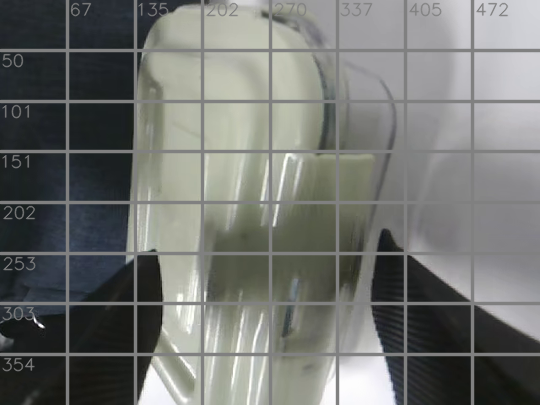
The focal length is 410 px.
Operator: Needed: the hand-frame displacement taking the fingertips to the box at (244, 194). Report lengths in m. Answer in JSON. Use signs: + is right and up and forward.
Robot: {"right_m": -0.006, "up_m": 0.026, "forward_m": -0.001}
